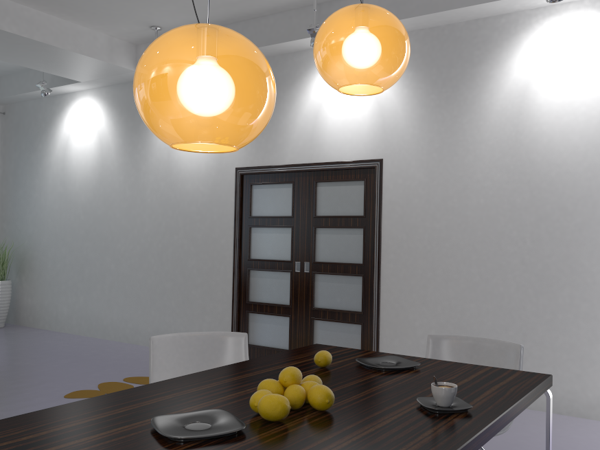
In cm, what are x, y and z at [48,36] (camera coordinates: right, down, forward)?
(-252, -189, 616)

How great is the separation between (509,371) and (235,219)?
4408mm

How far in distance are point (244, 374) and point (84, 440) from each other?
850 millimetres

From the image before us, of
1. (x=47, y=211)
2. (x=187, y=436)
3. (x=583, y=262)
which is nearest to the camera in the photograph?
(x=187, y=436)

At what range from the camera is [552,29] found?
476 centimetres

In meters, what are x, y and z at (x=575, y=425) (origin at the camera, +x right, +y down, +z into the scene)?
(2.00, 1.45, 4.36)

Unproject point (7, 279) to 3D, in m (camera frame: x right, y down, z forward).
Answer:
(-4.11, 0.77, 8.68)

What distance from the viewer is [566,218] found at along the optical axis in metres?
4.66

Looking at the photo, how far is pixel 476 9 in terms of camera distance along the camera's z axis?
4.90m

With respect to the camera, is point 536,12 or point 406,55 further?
point 536,12

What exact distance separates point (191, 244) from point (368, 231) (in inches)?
88.4

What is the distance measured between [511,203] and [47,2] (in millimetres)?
4644

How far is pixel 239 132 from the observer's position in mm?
1483

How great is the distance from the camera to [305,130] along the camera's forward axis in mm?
6073

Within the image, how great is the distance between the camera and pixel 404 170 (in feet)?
17.9

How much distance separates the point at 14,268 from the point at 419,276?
20.5 ft

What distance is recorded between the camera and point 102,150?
7840 millimetres

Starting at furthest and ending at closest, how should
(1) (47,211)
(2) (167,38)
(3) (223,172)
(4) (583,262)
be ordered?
(1) (47,211)
(3) (223,172)
(4) (583,262)
(2) (167,38)

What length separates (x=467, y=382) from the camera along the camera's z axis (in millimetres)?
2253

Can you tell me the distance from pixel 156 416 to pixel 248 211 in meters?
4.83

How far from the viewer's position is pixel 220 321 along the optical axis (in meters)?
6.62

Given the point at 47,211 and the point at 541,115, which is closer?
the point at 541,115

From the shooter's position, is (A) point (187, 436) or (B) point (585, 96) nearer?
(A) point (187, 436)
